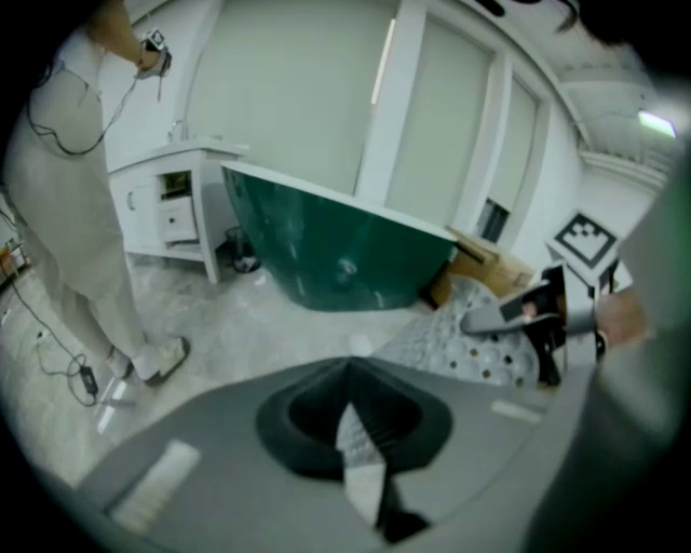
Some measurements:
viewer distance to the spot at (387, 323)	87 centimeters
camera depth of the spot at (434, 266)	81 centimeters
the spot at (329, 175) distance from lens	109 centimeters
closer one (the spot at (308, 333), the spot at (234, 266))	The spot at (308, 333)
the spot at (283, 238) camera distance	53 centimeters
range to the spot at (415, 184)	108 centimeters
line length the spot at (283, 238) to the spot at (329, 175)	83 centimeters
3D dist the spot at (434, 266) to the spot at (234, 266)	125 centimeters
